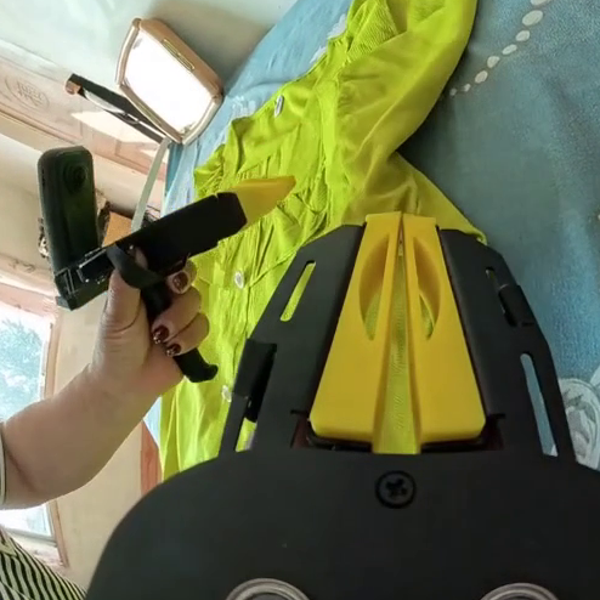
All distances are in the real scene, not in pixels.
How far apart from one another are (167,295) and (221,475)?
0.193m

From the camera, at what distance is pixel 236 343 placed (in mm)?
344

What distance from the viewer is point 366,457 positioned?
0.180 feet

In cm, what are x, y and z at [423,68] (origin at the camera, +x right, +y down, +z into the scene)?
(7.1, -14.4, 16.9)

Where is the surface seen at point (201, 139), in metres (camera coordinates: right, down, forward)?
(-0.286, -0.411, 0.850)

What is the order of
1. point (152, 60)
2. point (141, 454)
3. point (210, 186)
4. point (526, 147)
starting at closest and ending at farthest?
point (526, 147) → point (210, 186) → point (152, 60) → point (141, 454)

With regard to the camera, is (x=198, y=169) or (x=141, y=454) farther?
(x=141, y=454)

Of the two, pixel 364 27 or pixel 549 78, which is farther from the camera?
pixel 364 27

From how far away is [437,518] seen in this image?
45 millimetres

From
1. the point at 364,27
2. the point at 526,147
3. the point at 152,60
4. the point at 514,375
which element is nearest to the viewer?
the point at 514,375

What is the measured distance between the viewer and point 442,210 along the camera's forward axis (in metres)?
0.153

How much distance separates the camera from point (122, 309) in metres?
0.210

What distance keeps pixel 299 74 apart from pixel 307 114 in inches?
5.25

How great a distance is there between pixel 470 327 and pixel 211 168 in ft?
1.789

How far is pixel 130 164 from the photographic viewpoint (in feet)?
5.703

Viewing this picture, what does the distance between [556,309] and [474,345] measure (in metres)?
0.067

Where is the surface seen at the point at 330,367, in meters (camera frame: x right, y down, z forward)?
(0.006, 0.015, 0.075)

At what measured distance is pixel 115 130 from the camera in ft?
4.394

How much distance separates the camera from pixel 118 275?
0.200 meters

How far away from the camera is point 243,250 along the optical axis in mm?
383

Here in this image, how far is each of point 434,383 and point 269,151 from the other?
0.372 m

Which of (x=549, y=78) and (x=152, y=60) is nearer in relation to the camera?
(x=549, y=78)

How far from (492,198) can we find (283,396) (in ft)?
0.425
